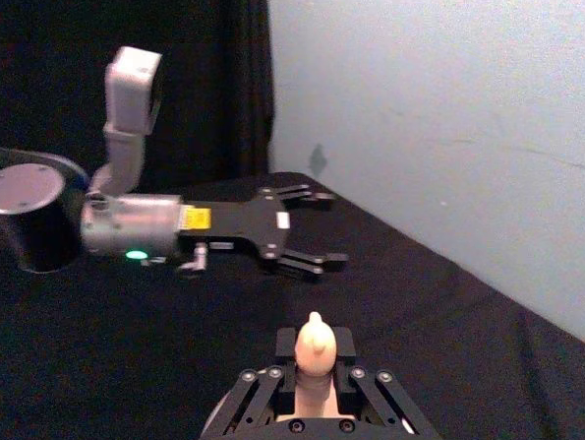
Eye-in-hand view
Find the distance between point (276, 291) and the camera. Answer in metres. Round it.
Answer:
Point (276, 291) lies at roughly 0.48 metres from the camera.
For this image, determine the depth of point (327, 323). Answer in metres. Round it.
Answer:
The z-distance from the camera to point (327, 323) is 0.43 metres.
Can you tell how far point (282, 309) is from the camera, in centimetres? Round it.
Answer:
From where the picture was taken, point (282, 309) is about 45 centimetres away.
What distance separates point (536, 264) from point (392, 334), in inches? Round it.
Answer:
Straight-line distance, point (536, 264) to point (392, 334): 7 inches.
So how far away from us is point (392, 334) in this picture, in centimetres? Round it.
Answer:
Along the camera's viewing axis, point (392, 334) is 41 centimetres out.
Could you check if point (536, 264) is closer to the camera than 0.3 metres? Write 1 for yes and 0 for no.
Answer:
0
